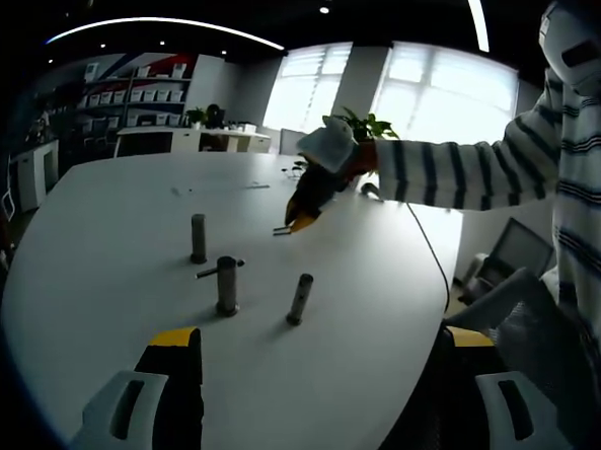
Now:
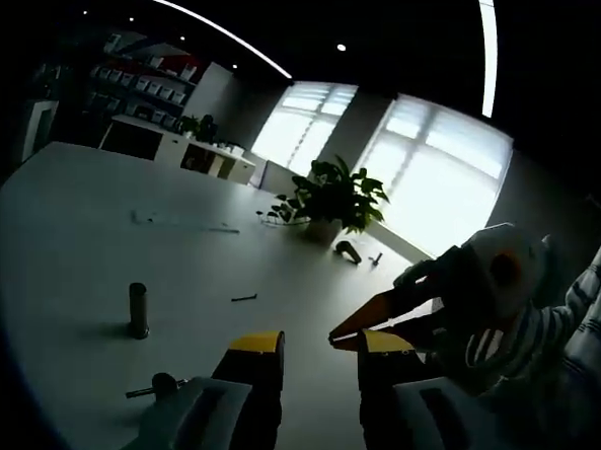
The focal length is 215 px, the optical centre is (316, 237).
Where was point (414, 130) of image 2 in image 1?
[417, 74]
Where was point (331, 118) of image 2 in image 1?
[334, 76]
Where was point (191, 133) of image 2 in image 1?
[199, 123]
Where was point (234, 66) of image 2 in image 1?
[223, 52]
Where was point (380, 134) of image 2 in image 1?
[385, 83]
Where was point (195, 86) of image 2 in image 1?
[189, 81]
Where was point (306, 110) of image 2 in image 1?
[307, 75]
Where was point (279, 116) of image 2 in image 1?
[281, 86]
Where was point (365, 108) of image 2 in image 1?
[364, 61]
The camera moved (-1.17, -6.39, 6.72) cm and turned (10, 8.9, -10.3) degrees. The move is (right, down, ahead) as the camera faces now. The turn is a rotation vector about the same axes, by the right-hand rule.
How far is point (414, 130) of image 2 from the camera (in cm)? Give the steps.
In image 1: (417, 74)
Lens distortion: too large to triangulate
Estimated depth ≈ 232.9 cm
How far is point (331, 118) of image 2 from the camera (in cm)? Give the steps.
In image 1: (334, 76)
Lens distortion: too large to triangulate
Estimated depth ≈ 308.9 cm
